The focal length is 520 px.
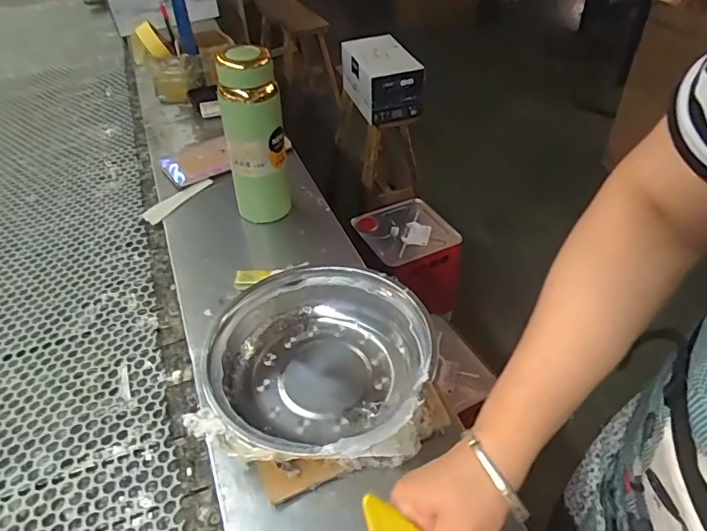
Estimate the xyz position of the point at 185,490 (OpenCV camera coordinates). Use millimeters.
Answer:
(-163, 218, 503)

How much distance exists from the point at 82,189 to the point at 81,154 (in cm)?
13.7

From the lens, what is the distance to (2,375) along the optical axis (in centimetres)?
62.3

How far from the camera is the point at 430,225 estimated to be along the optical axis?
143.8 cm

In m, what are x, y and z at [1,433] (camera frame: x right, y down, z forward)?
(-0.381, 0.181, 0.562)

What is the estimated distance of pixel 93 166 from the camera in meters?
0.97

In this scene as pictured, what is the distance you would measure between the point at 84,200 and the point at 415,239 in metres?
0.82

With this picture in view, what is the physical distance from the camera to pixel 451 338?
113.9cm

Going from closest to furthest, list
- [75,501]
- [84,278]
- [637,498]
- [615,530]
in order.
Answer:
[637,498] → [615,530] → [75,501] → [84,278]

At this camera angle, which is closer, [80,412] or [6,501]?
[6,501]

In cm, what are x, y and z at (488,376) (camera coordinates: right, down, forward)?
(28.0, 23.0, 107.9)

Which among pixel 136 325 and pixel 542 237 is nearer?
pixel 136 325

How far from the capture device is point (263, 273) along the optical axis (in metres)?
0.68

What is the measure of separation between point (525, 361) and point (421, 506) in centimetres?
12.0

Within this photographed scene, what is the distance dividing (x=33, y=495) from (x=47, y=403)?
110 millimetres

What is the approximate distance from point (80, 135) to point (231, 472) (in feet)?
2.83

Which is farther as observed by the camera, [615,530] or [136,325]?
[136,325]

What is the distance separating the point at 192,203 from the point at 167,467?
0.43m

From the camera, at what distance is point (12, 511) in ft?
1.63

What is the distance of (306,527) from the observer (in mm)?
451

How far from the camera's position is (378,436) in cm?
42.8

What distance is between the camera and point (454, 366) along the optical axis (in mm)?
1076

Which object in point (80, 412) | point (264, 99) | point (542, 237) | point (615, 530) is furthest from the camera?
point (542, 237)
